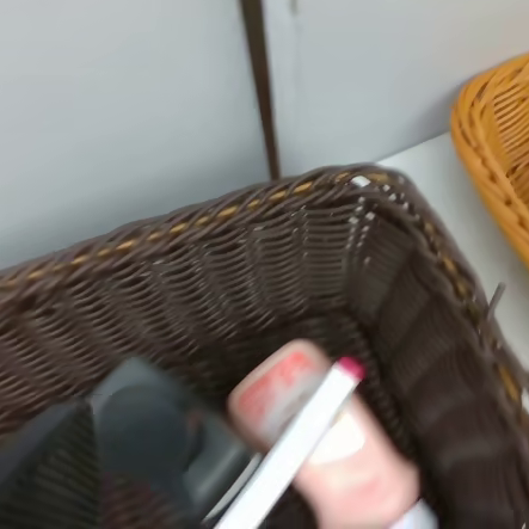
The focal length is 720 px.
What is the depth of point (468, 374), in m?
0.306
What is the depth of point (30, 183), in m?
0.345
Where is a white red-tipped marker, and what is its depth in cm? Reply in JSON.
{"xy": [297, 440], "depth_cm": 31.7}
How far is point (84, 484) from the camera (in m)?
0.108
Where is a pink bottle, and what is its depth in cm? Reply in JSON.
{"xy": [361, 477], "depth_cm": 32.4}
